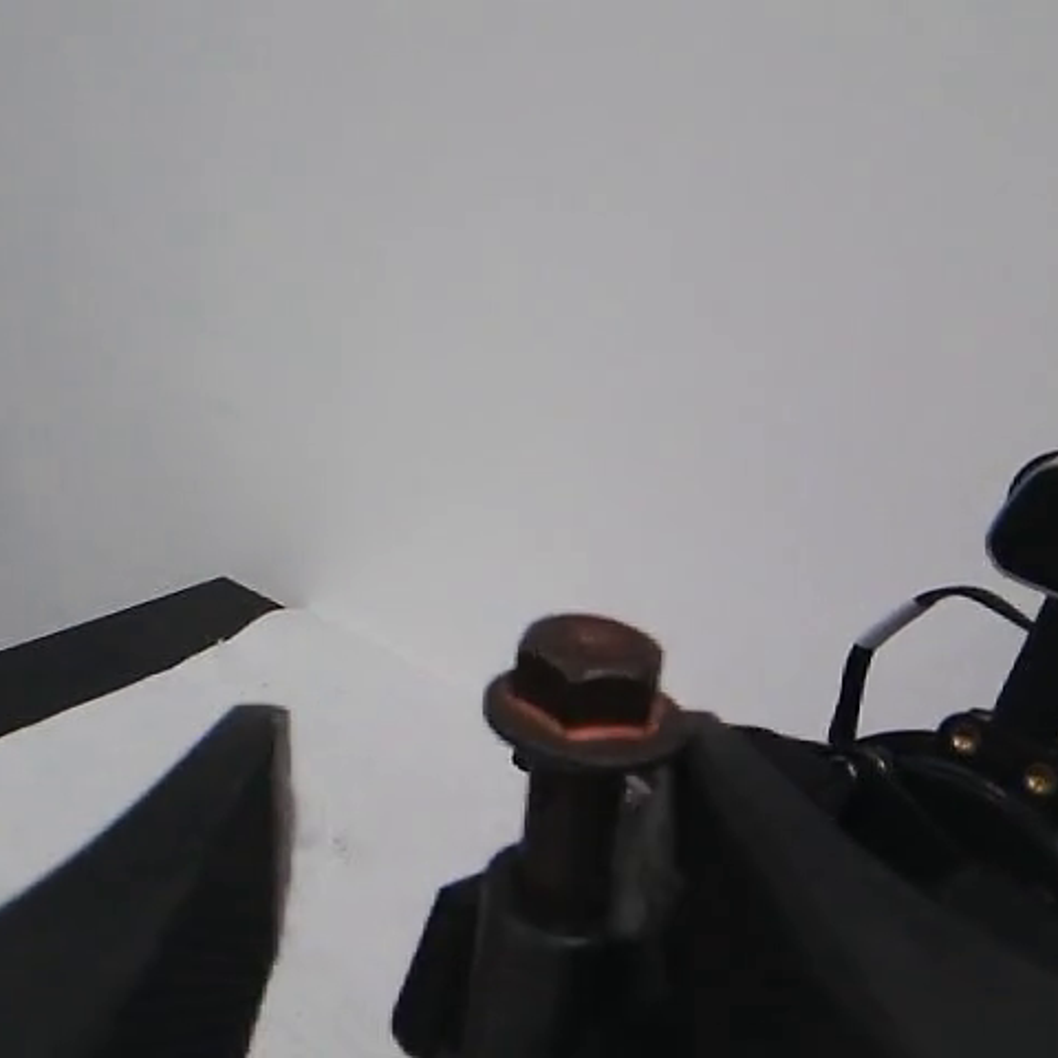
Q: Grasp planning: width of the rusty bolt located at 587,671 in cm?
A: 1.4
